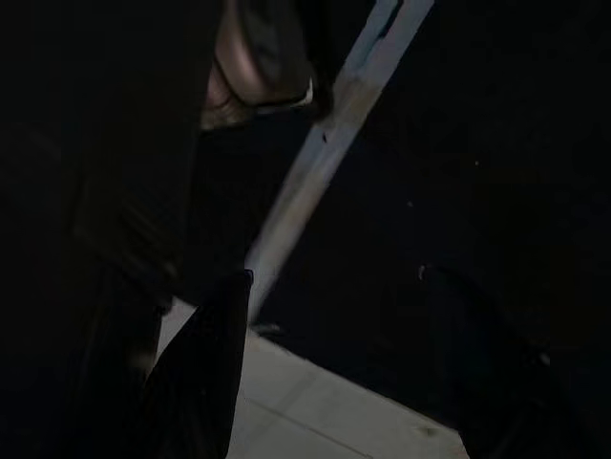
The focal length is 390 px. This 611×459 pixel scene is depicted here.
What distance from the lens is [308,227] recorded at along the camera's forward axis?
631 mm

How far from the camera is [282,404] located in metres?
0.80

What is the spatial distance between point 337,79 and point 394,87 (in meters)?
0.08

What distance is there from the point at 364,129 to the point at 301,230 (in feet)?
0.62

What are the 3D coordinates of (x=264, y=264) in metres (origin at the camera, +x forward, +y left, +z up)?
(0.664, 0.071, -0.067)

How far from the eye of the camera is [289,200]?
618mm

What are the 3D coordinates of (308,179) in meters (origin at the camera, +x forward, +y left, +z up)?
(0.602, -0.004, 0.071)

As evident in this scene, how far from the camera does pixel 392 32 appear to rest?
51.8cm

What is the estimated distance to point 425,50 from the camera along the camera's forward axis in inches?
20.63

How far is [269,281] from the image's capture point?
0.68 meters

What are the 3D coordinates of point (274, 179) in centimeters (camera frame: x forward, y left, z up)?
(60.7, 5.0, 7.2)

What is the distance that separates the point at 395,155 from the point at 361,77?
122 millimetres

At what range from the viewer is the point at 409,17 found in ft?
1.67

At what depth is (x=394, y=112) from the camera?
555 mm

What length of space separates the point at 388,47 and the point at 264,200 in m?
0.29

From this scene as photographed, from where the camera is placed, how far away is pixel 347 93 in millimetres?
550
